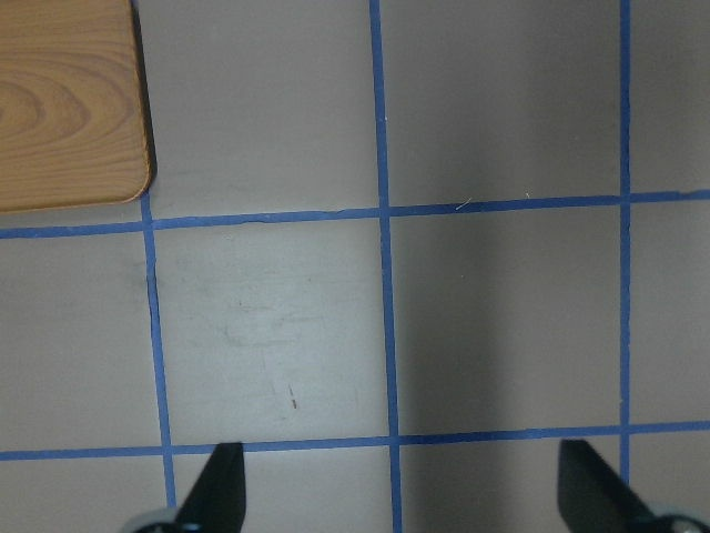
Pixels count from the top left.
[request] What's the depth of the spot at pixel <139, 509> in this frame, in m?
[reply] about 0.552 metres
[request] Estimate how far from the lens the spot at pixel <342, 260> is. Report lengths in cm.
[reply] about 52.4 centimetres
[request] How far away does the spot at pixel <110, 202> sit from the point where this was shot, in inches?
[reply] about 20.3 inches
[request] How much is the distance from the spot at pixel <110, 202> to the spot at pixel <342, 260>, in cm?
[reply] about 24.0 centimetres
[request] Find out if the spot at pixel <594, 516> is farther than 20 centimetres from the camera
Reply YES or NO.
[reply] NO
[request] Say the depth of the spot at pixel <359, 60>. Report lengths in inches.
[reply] about 19.9 inches
